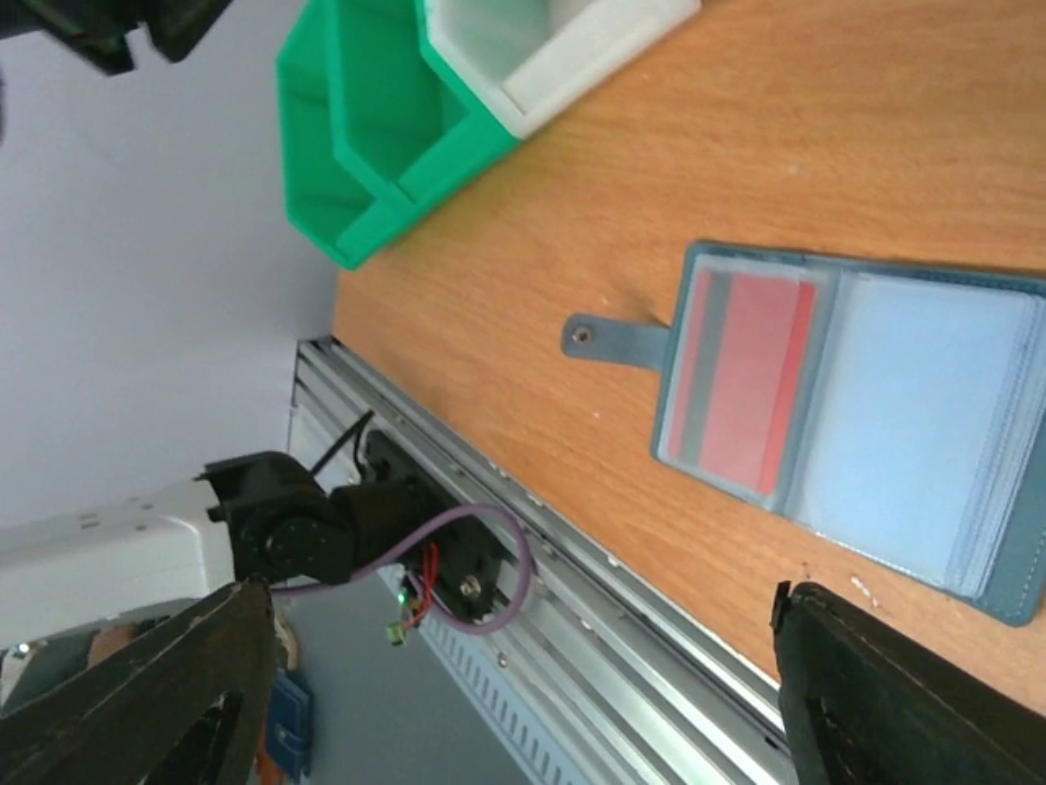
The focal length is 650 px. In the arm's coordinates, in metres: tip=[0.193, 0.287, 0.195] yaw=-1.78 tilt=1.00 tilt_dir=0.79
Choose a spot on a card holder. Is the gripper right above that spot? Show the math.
Card holder: at (862, 399)
Going straight down, the gripper lands at: (967, 503)
Offset right in the picture ≈ -0.031 m
Offset up in the picture ≈ 0.032 m
Picture right, in the arm's axes = (cos(yaw), sin(yaw)) = (cos(-1.78), sin(-1.78)) = (-0.208, -0.978)
Picture up, in the arm's axes = (-sin(yaw), cos(yaw)) = (0.978, -0.208)
Move = offset right · picture right + offset up · picture up = -0.031 · (-0.208, -0.978) + 0.032 · (0.978, -0.208) = (0.038, 0.024) m
New position = tip + move = (0.193, 0.287) + (0.038, 0.024) = (0.231, 0.311) m
Distance to move = √(0.038² + 0.024²) = 0.045 m
Lined up (within 0.02 m)? 0.045 ≥ 0.02, so no
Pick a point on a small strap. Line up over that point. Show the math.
Small strap: at (600, 339)
Going straight down, the gripper lands at: (967, 503)
Offset right in the picture ≈ -0.144 m
Offset up in the picture ≈ 0.060 m
Picture right, in the arm's axes = (cos(yaw), sin(yaw)) = (cos(-1.78), sin(-1.78)) = (-0.208, -0.978)
Picture up, in the arm's axes = (-sin(yaw), cos(yaw)) = (0.978, -0.208)
Move = offset right · picture right + offset up · picture up = -0.144 · (-0.208, -0.978) + 0.060 · (0.978, -0.208) = (0.089, 0.128) m
New position = tip + move = (0.193, 0.287) + (0.089, 0.128) = (0.282, 0.415) m
Distance to move = √(0.089² + 0.128²) = 0.156 m
Already lined up (within 0.02 m)? 0.156 ≥ 0.02, so no
